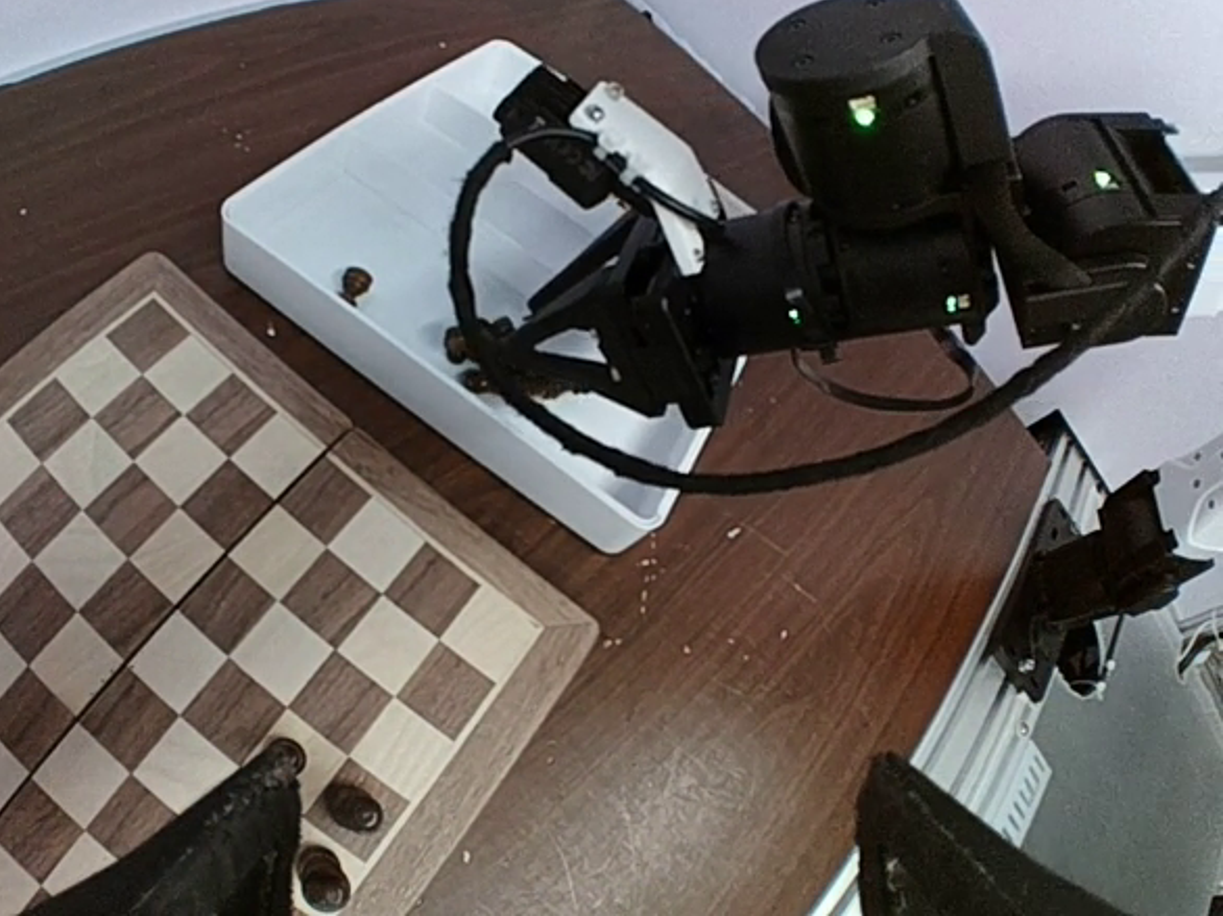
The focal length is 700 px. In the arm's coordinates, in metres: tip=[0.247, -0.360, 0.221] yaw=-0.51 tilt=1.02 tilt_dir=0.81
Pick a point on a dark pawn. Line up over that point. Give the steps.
Dark pawn: pixel (326, 885)
Spot straight below the gripper: (405, 804)
Offset right in the picture ≈ -0.030 m
Offset up in the picture ≈ -0.030 m
Picture right, in the arm's axes = (cos(yaw), sin(yaw)) = (cos(-0.51), sin(-0.51)) = (0.873, -0.488)
Picture up, in the arm's axes = (-sin(yaw), cos(yaw)) = (0.488, 0.873)
Move = offset right · picture right + offset up · picture up = -0.030 · (0.873, -0.488) + (-0.030) · (0.488, 0.873) = (-0.041, -0.012) m
Target = tip + move = (0.247, -0.360) + (-0.041, -0.012) = (0.206, -0.372) m
Length of the move = √((-0.041)² + (-0.012)²) = 0.043 m
Already lined up (within 0.02 m)? 0.043 ≥ 0.02, so no
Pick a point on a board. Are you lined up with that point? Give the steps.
Board: pixel (159, 566)
Spot straight below the gripper: (405, 804)
Offset right in the picture ≈ -0.109 m
Offset up in the picture ≈ 0.078 m
Picture right, in the arm's axes = (cos(yaw), sin(yaw)) = (cos(-0.51), sin(-0.51)) = (0.873, -0.488)
Picture up, in the arm's axes = (-sin(yaw), cos(yaw)) = (0.488, 0.873)
Move = offset right · picture right + offset up · picture up = -0.109 · (0.873, -0.488) + 0.078 · (0.488, 0.873) = (-0.057, 0.121) m
Target = tip + move = (0.247, -0.360) + (-0.057, 0.121) = (0.190, -0.239) m
Length of the move = √((-0.057)² + 0.121²) = 0.134 m
Lined up (within 0.02 m)? 0.134 ≥ 0.02, so no
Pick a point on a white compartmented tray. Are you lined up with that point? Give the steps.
White compartmented tray: pixel (368, 195)
Spot straight below the gripper: (405, 804)
Offset right in the picture ≈ -0.062 m
Offset up in the picture ≈ 0.325 m
Picture right, in the arm's axes = (cos(yaw), sin(yaw)) = (cos(-0.51), sin(-0.51)) = (0.873, -0.488)
Picture up, in the arm's axes = (-sin(yaw), cos(yaw)) = (0.488, 0.873)
Move = offset right · picture right + offset up · picture up = -0.062 · (0.873, -0.488) + 0.325 · (0.488, 0.873) = (0.104, 0.314) m
Target = tip + move = (0.247, -0.360) + (0.104, 0.314) = (0.351, -0.046) m
Length of the move = √(0.104² + 0.314²) = 0.331 m
Lined up (within 0.02 m)? 0.331 ≥ 0.02, so no
